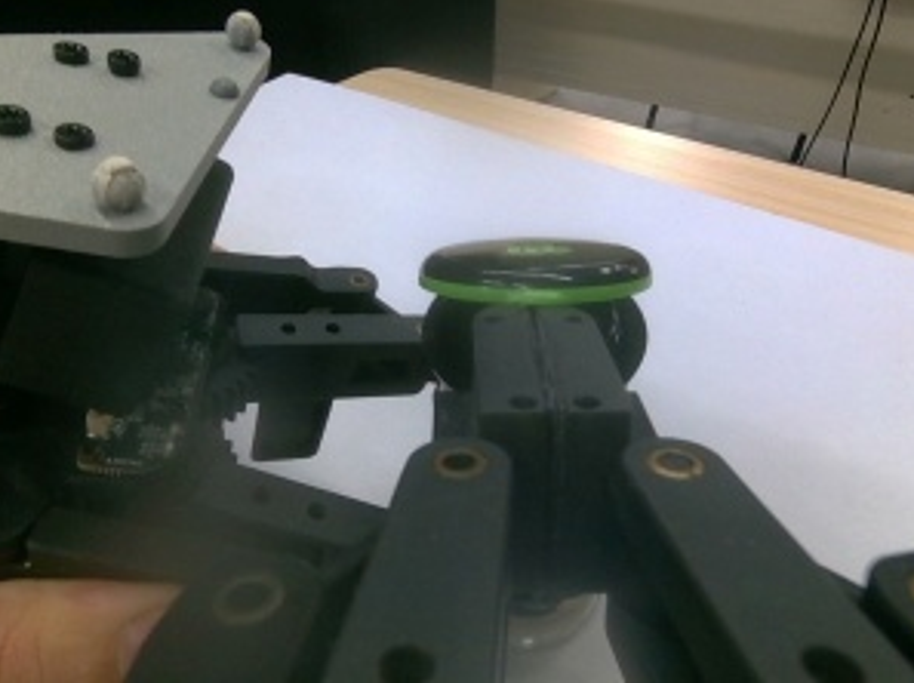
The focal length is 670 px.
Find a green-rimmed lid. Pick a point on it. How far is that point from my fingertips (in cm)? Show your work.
Where the fingertips would meet: at (522, 352), depth ≈ 11.2 cm
Green-rimmed lid: at (533, 269), depth ≈ 11.2 cm
Ahead = object depth - fingertip depth = 11.2 - 11.2 = 0.0 cm
Right of the fingertips ≈ 0.2 cm
Down from the fingertips ≈ -1.4 cm
Straight-line distance = √(ahead² + right² + down²) = √(0.0² + 0.2² + (-1.4)²) = 1.4 cm
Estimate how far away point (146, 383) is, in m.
0.103
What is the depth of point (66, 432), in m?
0.111
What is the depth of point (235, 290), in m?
0.153
